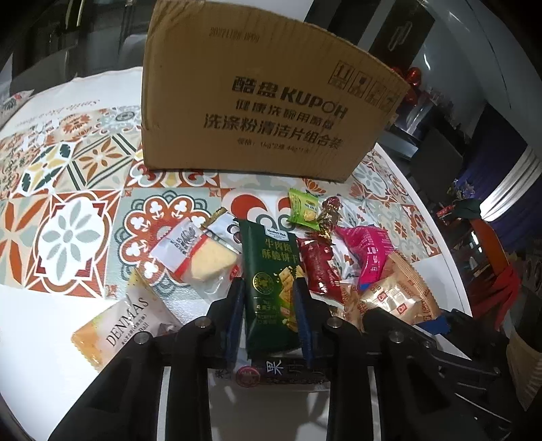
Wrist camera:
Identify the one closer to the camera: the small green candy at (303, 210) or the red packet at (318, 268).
Should be the red packet.
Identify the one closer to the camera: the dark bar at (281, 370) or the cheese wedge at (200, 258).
Should be the dark bar.
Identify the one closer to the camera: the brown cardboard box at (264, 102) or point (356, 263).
Should be the brown cardboard box at (264, 102).
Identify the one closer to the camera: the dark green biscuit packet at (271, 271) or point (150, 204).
Should be the dark green biscuit packet at (271, 271).
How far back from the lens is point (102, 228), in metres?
Roughly 0.125 metres from the viewpoint.
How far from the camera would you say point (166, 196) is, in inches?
It's about 6.3 inches away.
